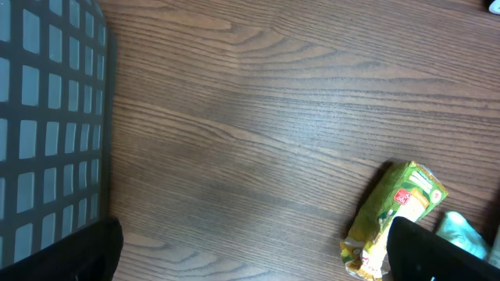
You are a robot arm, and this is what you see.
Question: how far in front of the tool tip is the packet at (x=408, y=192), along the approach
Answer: 14.4cm.

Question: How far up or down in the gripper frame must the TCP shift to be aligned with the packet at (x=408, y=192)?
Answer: Down by 9.2cm.

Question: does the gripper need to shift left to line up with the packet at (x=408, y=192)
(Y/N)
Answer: N.

